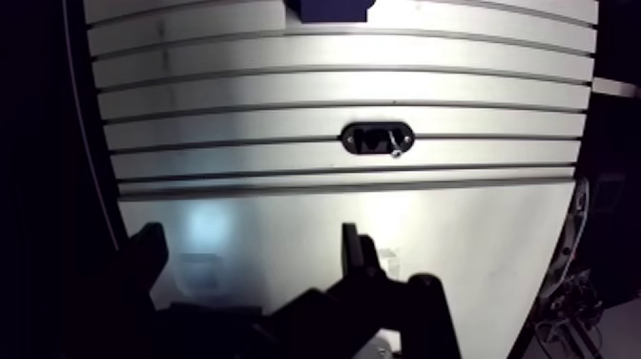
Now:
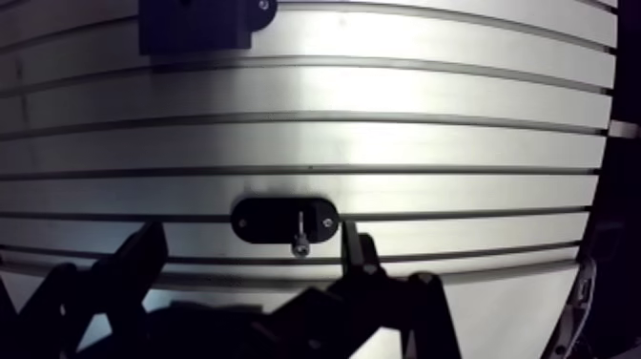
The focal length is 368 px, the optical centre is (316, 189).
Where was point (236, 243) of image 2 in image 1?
[343, 156]
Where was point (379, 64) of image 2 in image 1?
[439, 35]
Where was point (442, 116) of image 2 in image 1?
[478, 70]
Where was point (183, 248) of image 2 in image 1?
[301, 163]
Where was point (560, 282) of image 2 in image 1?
[562, 192]
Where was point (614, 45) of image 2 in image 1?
[596, 22]
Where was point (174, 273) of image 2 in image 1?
[292, 183]
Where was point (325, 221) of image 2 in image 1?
[406, 138]
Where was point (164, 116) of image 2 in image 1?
[294, 65]
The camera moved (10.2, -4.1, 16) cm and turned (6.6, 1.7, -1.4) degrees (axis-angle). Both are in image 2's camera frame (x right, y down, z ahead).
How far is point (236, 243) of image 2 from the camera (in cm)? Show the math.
Same point in image 1: (343, 156)
Lens distortion: small
Without the rotation = (343, 156) rotated by (-6.6, -1.7, 1.4) degrees = (332, 199)
Parallax in x = 332 − 236 = 96 px
Pixels from centre = 332 − 316 = 16 px
Depth = (focal length × move right − pixels from centre × move ahead) ÷ parallax = (368 × 10.2 − 16 × 16) ÷ 96 = (3753.6 − 256) ÷ 96 = 3497.6 ÷ 96 = 36.4 cm
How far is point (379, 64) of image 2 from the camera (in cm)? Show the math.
Same point in image 1: (439, 35)
Lens distortion: too large to triangulate
Depth ≈ 31.2 cm
